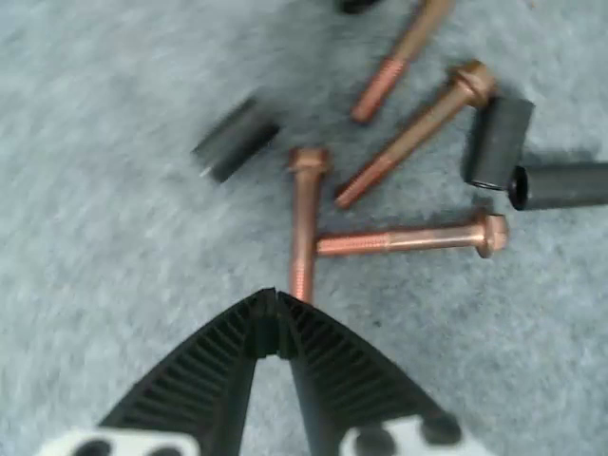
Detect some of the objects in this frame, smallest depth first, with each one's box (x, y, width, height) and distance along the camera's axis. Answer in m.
1. copper bolt: [335, 61, 161, 148], 0.162 m
2. black cylindrical tube: [466, 97, 69, 93], 0.163 m
3. black cylindrical tube: [508, 162, 100, 49], 0.164 m
4. copper bolt: [352, 0, 100, 123], 0.165 m
5. copper bolt: [289, 148, 42, 155], 0.166 m
6. black cylindrical tube: [193, 97, 86, 85], 0.166 m
7. copper bolt: [316, 211, 192, 47], 0.167 m

